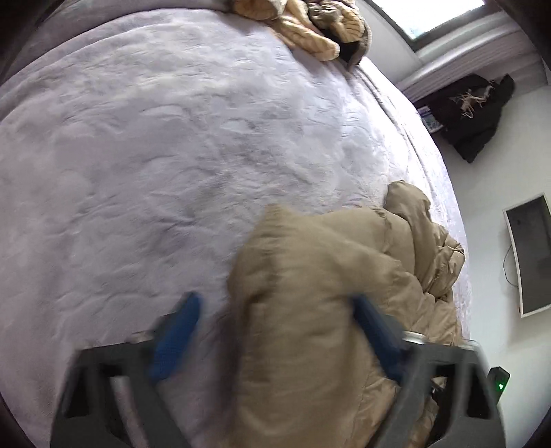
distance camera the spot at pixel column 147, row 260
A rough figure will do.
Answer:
11 cm
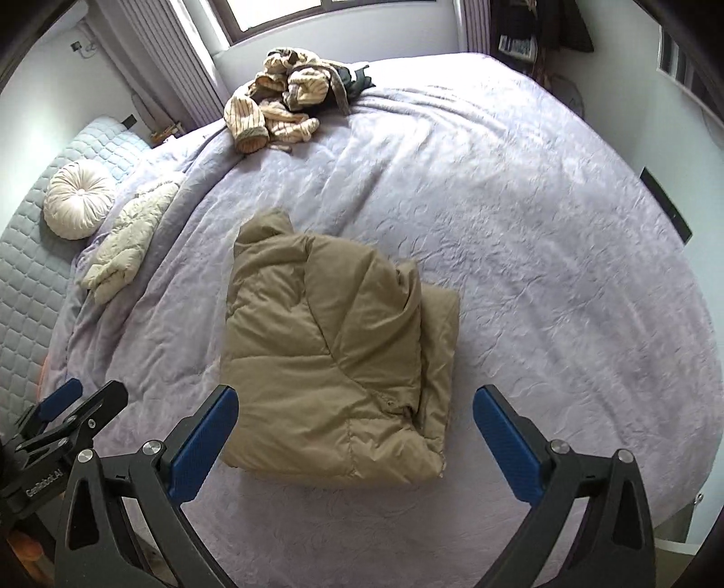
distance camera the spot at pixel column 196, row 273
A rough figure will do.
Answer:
57 cm
